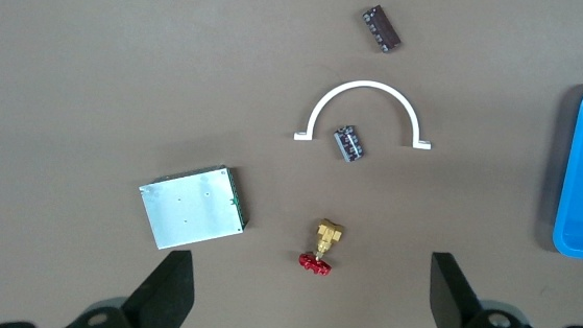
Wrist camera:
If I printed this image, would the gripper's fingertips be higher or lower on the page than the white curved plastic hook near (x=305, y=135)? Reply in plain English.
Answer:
The gripper's fingertips are lower in the image.
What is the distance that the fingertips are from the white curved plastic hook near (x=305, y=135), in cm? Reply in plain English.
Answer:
The gap from the gripper tips to the white curved plastic hook near (x=305, y=135) is around 41.9 cm.
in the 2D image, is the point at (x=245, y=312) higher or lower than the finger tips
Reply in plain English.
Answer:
The point at (x=245, y=312) is lower in the 2D image.
